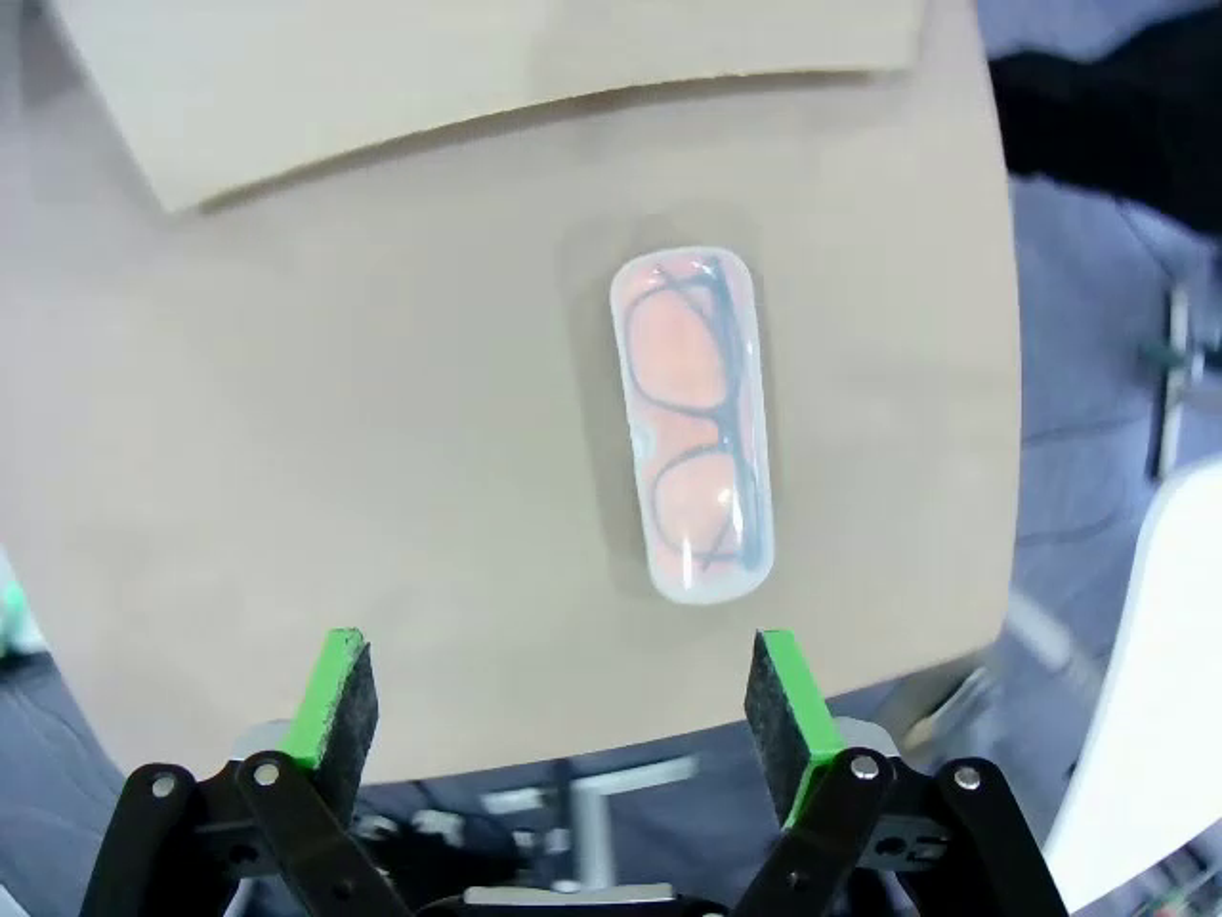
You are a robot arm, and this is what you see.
Not the length, the width: how wide is the pink case? [centimetres] Answer in JSON.
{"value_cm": 6.5}
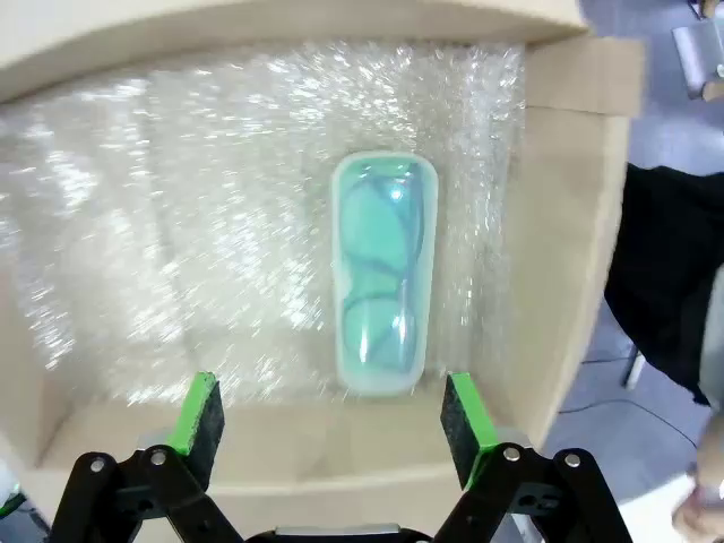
Not the length, the width: how wide is the mint-green case? [centimetres] Answer in JSON.
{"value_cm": 5.9}
